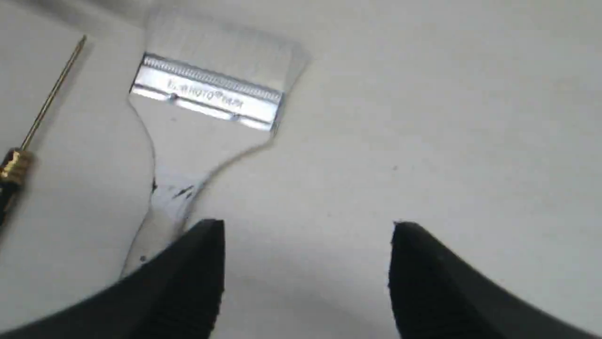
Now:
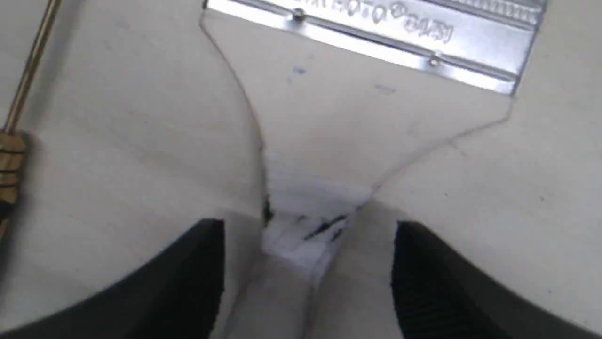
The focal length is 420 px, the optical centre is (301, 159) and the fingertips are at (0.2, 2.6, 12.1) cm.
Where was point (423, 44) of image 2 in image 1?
[230, 109]
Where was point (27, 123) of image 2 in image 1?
[32, 147]
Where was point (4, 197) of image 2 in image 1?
[14, 180]
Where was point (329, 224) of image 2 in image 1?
[185, 190]
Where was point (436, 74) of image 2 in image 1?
[236, 122]
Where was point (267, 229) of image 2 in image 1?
[153, 194]
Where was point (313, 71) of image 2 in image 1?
[180, 121]
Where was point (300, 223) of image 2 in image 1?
[170, 190]
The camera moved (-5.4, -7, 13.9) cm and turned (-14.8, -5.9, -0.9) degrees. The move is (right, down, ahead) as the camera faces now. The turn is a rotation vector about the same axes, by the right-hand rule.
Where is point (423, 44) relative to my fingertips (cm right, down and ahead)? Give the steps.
Same point in image 1: (230, 109)
Lens distortion: small
Corrected for the turn = (230, 109) rotated by (14.8, 5.9, 0.9) degrees = (273, -7)
Disparity in x = 273 − 423 = -150 px
Pixels from centre = 273 − 301 = -28 px
Depth = (focal length × move right − pixels from centre × move ahead) / disparity = (420 × (-5.4) − (-28) × 13.9) / (-150) = (-2268 − (-389.2)) / (-150) = -1878.8 / (-150) = 12.5 cm
Right of the camera = (x − centre x) × depth / focal length = (423 − 301) × 12.5 / 420 = 3.6 cm
Down from the camera = (y − centre y) × depth / focal length = (44 − 159) × 12.5 / 420 = -3.4 cm
From the fingertips = (right, down, depth) − fingertips = (3.6, -3.4, 12.5) − (0.2, 2.6, 12.1) = (3.4, -6.0, 0.4) cm
Is that point where the fingertips would close? no
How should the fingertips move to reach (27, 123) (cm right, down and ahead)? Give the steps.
Same point in image 1: (32, 147)
Lens distortion: small
Corrected for the turn = (32, 147) rotated by (14.8, 5.9, 0.9) degrees = (81, 35)
Disparity in y = 35 − 123 = -88 px
Pixels from centre = 35 − 159 = -124 px
Depth = (focal length × move down − pixels from centre × move ahead) / disparity = (420 × (-7) − (-124) × 13.9) / (-88) = (-2940 − (-1723.6)) / (-88) = -1216.4 / (-88) = 13.8 cm
Right of the camera = (x − centre x) × depth / focal length = (27 − 301) × 13.8 / 420 = -9.0 cm
Down from the camera = (y − centre y) × depth / focal length = (123 − 159) × 13.8 / 420 = -1.2 cm
From the fingertips = (right, down, depth) − fingertips = (-9.0, -1.2, 13.8) − (0.2, 2.6, 12.1) = (-9.2, -3.8, 1.7) cm
Is that point where the fingertips would close? no
